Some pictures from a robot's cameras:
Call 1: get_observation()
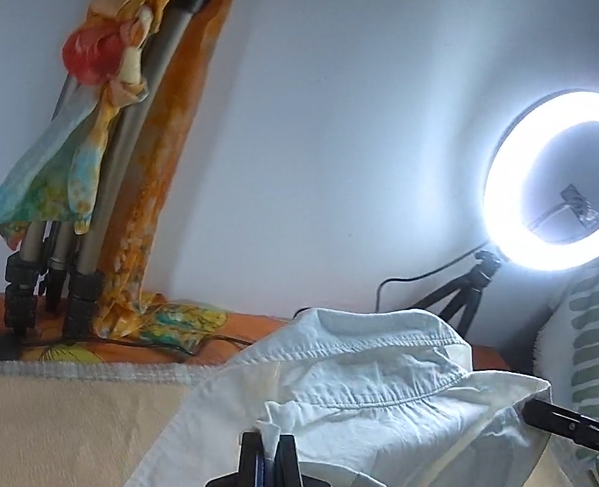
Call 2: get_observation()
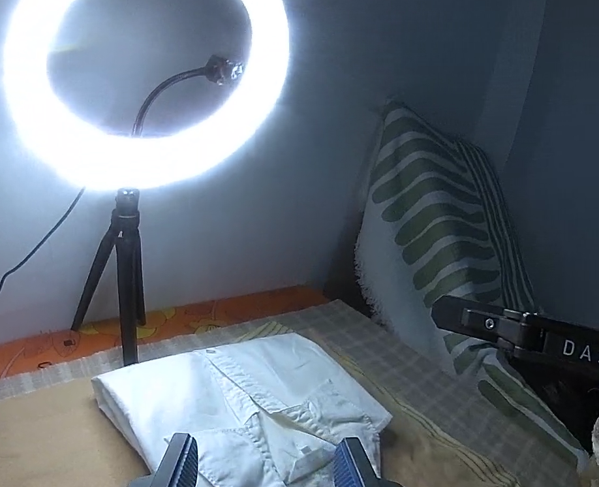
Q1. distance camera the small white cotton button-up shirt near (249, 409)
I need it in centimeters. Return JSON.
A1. {"value_cm": 36.0}

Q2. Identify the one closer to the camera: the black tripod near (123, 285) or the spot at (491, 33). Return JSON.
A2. {"value": "black tripod near (123, 285)"}

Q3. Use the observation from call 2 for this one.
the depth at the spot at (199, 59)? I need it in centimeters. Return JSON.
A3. {"value_cm": 40.8}

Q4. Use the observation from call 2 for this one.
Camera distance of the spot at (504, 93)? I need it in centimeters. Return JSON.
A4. {"value_cm": 105.4}

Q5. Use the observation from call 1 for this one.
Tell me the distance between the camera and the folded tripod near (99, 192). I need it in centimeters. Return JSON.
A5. {"value_cm": 24.2}

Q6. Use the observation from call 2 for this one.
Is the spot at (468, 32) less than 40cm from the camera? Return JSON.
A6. {"value": false}

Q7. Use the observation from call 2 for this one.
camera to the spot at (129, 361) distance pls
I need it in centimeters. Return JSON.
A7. {"value_cm": 40.8}

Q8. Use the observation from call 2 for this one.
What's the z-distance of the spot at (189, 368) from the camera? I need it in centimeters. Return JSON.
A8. {"value_cm": 38.8}

